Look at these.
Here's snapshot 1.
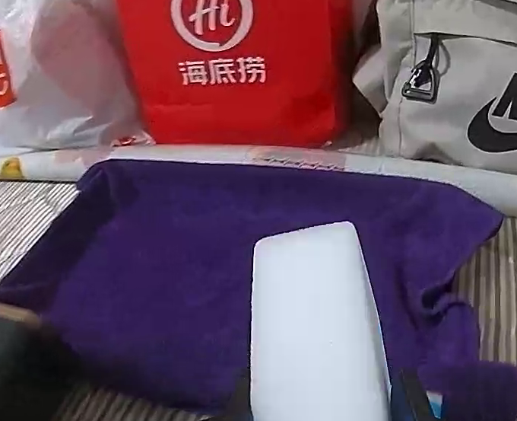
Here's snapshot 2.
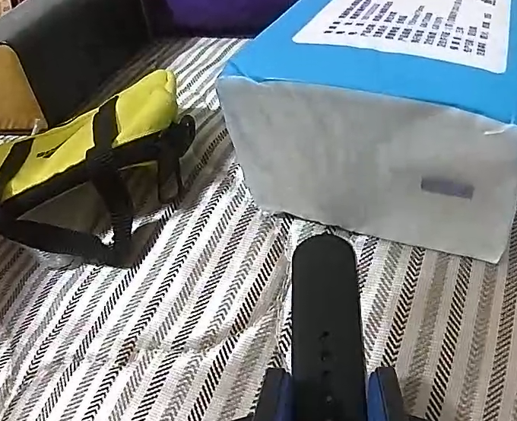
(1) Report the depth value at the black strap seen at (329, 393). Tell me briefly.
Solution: Maybe 11.5 cm.
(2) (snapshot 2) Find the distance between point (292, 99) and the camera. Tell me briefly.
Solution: 12.7 cm, roughly.
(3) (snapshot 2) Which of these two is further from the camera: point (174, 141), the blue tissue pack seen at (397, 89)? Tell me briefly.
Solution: That's point (174, 141).
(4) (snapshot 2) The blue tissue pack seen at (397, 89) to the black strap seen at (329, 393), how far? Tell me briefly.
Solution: I get 8.1 cm.
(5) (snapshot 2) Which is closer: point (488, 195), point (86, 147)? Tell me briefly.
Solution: Going with point (488, 195).
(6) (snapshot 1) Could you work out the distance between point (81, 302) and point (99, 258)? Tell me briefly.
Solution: approx 5.2 cm
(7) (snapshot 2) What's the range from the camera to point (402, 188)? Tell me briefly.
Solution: Close to 13.2 cm.
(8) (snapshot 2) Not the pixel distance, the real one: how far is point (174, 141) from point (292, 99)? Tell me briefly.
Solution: ~6.7 cm
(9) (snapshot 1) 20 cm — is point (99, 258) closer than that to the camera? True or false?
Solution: False
